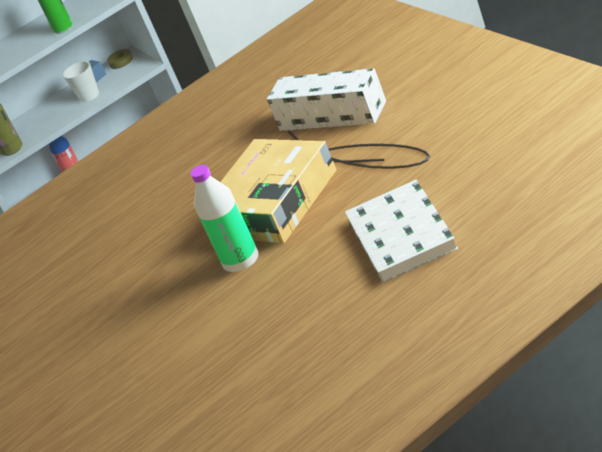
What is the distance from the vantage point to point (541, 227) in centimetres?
230.3

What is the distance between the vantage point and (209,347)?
234.6cm

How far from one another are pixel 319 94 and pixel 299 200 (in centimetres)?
26.2

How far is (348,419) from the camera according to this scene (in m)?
2.108

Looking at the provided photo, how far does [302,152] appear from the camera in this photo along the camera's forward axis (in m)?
2.582

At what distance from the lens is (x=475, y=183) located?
2452 mm

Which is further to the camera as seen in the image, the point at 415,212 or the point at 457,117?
the point at 457,117

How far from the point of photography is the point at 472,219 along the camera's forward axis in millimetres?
2377

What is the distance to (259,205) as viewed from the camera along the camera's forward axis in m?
2.497

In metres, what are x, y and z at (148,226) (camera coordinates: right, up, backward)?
(-0.279, -0.001, -2.687)

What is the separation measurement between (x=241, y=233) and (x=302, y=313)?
0.200 meters

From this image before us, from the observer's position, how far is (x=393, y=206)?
2.440 meters

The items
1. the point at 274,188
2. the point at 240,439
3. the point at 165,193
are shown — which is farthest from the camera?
the point at 165,193

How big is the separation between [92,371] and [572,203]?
823 millimetres

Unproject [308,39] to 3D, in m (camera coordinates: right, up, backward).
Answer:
(0.016, 0.386, -3.041)

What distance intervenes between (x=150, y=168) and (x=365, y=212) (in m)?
0.570

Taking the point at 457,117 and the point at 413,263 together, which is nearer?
the point at 413,263
